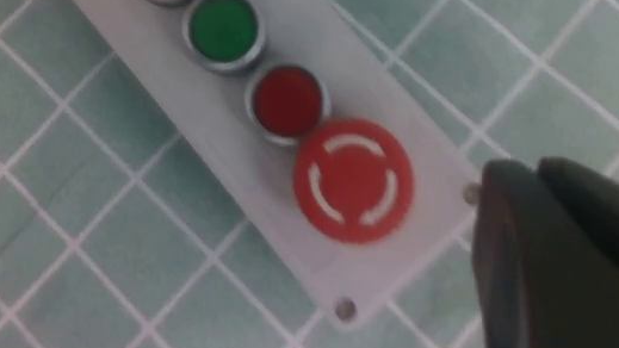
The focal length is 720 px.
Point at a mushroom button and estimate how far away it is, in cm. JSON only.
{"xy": [353, 180], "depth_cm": 23.5}
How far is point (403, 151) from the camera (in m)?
0.237
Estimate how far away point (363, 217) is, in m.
0.233
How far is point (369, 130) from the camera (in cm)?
23.9
